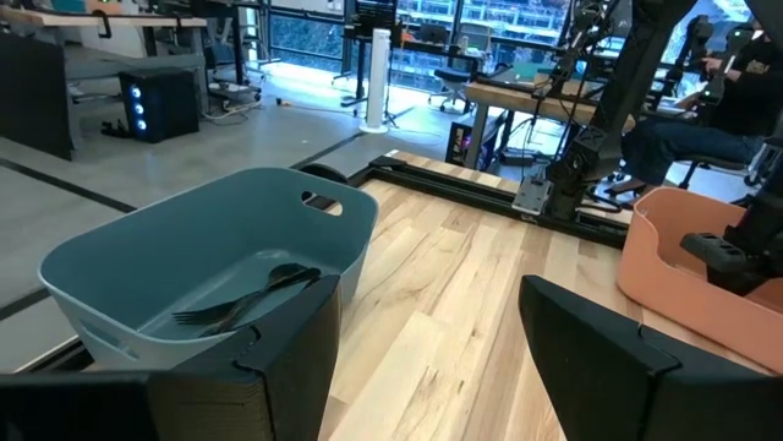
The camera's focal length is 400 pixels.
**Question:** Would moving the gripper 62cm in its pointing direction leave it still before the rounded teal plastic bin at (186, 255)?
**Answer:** No

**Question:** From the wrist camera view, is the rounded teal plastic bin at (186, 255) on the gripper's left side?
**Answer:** Yes

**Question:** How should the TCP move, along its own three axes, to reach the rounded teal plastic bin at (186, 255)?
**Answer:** Left 23.4cm, then down 11.9cm, then forward 28.6cm

